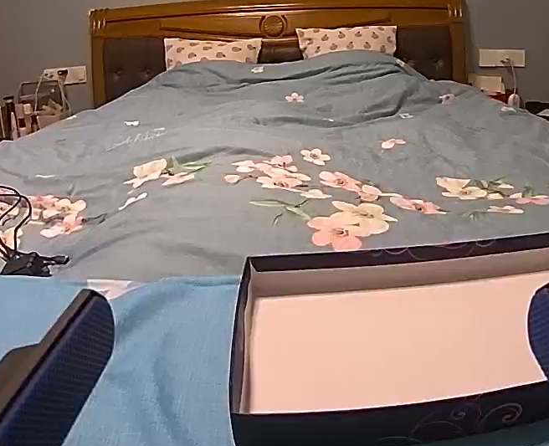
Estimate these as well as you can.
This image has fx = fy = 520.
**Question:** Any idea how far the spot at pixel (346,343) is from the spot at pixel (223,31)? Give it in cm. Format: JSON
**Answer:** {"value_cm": 212}

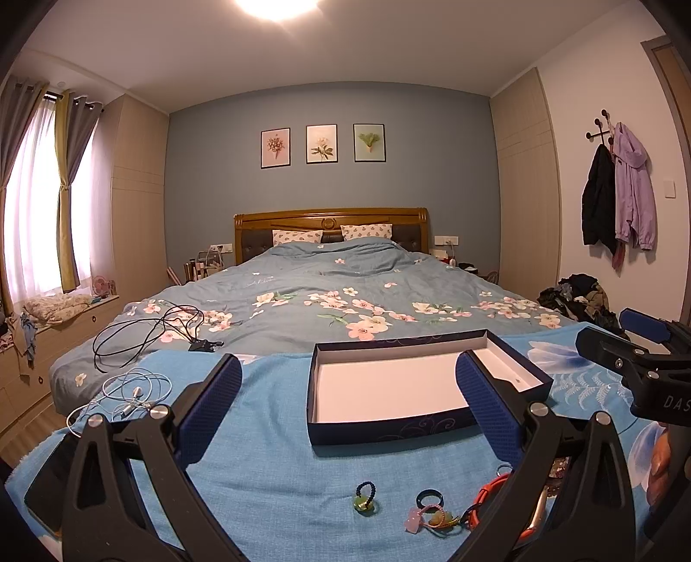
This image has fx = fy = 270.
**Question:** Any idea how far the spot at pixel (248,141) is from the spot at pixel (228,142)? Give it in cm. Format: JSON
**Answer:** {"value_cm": 23}

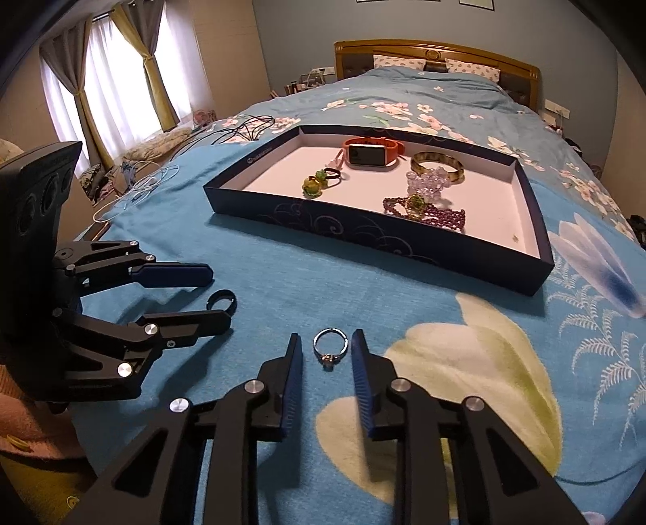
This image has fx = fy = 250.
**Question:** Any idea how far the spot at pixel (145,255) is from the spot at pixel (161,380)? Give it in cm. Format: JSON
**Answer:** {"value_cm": 9}

